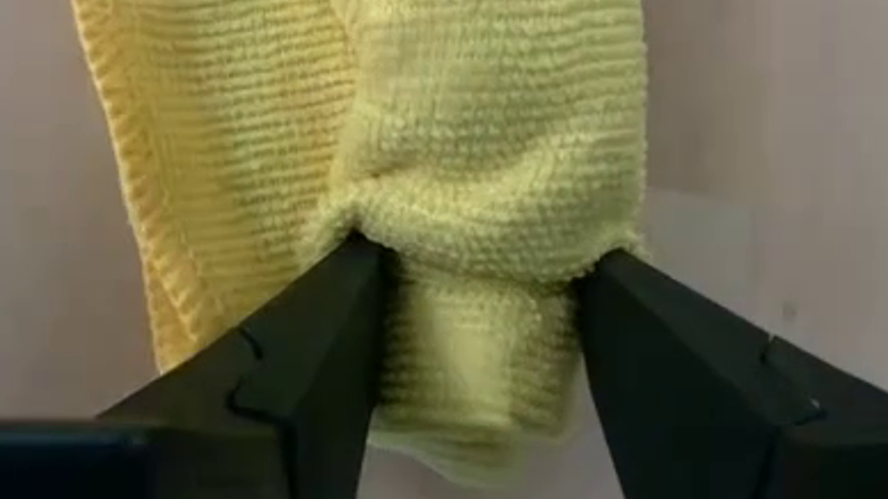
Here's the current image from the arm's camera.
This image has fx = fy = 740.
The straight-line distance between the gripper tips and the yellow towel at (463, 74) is 3.3 cm.
